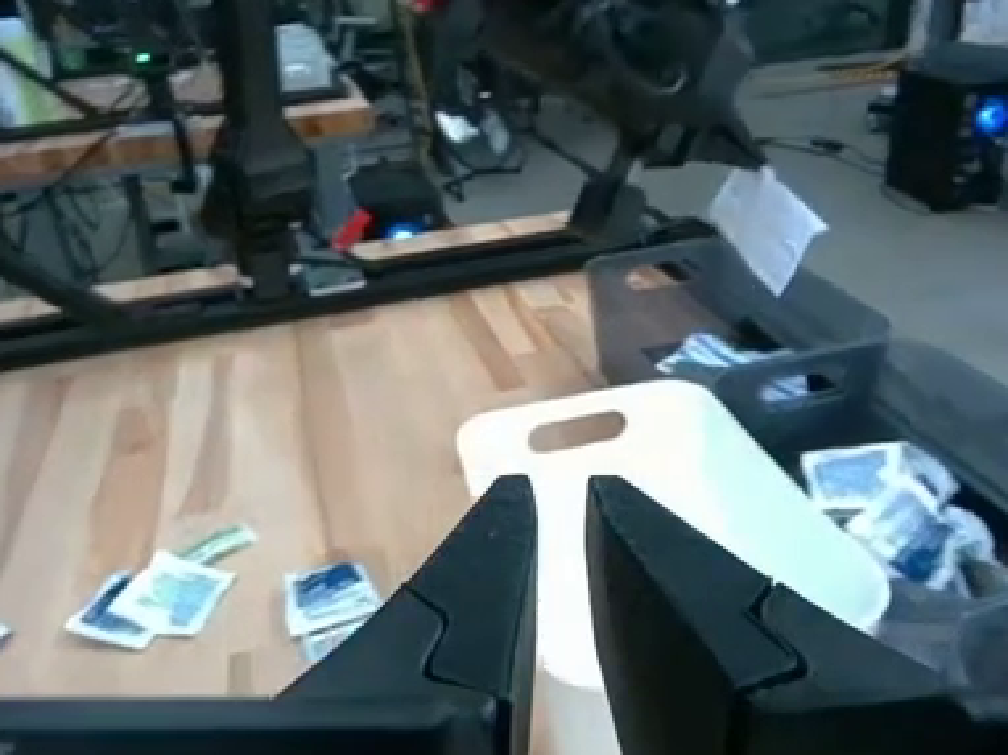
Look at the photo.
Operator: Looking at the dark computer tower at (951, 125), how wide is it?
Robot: 0.42 meters.
